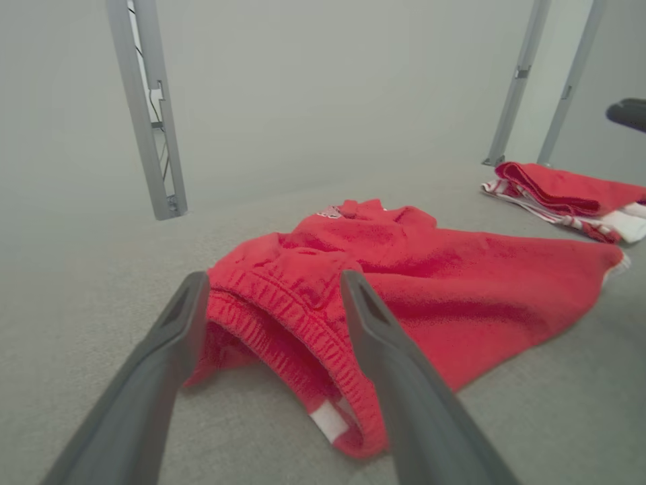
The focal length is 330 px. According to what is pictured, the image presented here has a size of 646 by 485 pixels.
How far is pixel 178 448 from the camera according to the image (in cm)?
15.5

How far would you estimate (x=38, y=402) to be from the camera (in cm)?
16.5

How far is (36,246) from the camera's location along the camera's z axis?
53.9 centimetres

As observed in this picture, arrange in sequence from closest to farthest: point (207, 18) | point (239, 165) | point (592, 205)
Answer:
point (592, 205), point (207, 18), point (239, 165)

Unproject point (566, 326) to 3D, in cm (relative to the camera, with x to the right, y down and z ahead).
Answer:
(17.5, 6.1, 25.5)

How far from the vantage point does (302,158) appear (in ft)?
2.54

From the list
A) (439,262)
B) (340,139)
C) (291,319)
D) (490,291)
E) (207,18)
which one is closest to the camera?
(291,319)

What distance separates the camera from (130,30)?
494 mm

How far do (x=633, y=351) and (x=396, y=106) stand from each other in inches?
28.44

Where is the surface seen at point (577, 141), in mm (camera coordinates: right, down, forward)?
(732, -292, 1043)

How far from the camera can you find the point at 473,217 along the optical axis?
408 mm

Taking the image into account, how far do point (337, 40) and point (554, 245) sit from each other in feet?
1.95

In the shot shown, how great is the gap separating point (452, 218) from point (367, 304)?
1.123ft

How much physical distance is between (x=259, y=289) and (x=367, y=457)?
0.334 ft

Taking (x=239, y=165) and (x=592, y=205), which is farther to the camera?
(x=239, y=165)

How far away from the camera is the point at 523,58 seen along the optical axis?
0.97 m

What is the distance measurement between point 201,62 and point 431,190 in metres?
0.45

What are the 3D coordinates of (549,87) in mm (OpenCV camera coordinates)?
(630, -432, 1005)

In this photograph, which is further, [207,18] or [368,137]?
[368,137]

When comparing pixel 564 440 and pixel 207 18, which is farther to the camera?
pixel 207 18

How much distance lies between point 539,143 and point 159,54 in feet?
3.47

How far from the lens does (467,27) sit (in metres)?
0.84

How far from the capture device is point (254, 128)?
0.68 metres
